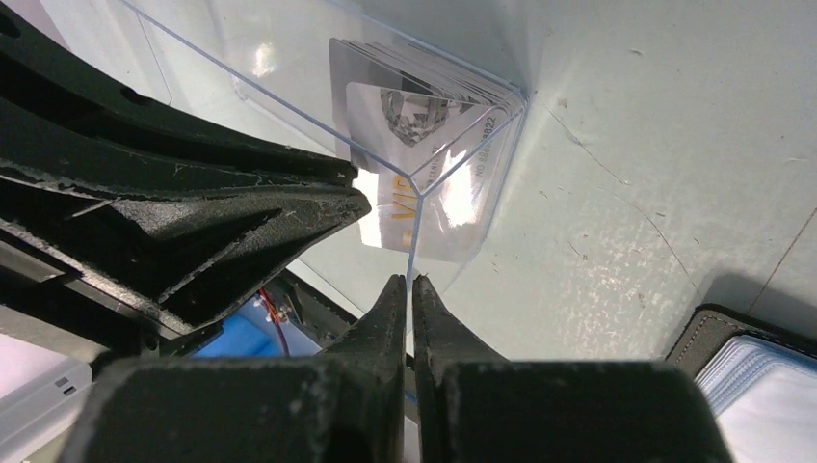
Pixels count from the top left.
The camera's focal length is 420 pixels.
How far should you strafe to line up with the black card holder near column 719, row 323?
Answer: Looks like 10.2 cm right.
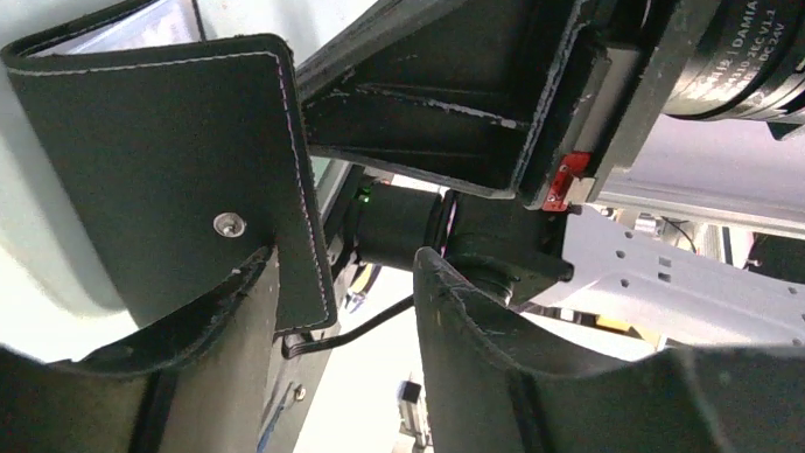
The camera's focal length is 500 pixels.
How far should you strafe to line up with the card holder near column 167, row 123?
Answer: Looks like 4.6 cm left.
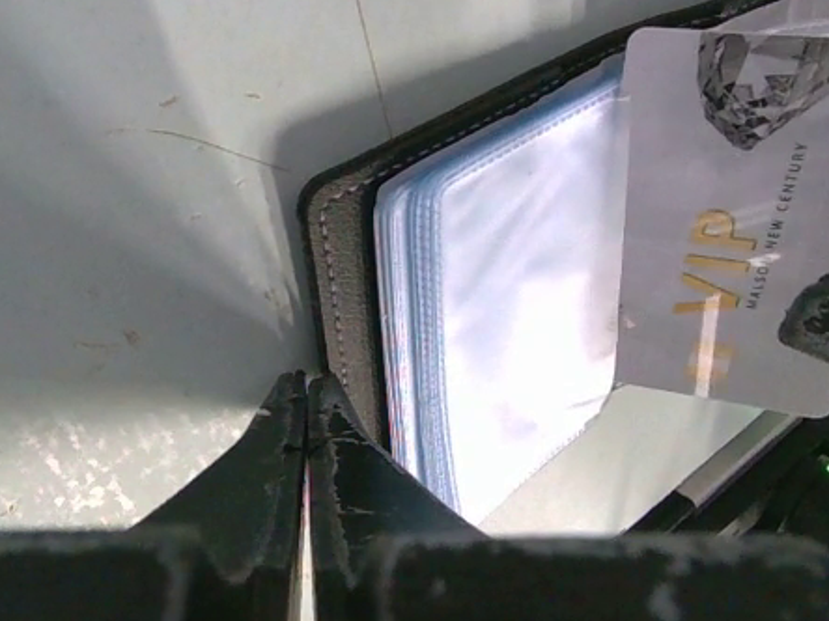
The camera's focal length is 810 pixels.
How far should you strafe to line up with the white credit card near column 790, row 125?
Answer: Looks like 8.9 cm right.
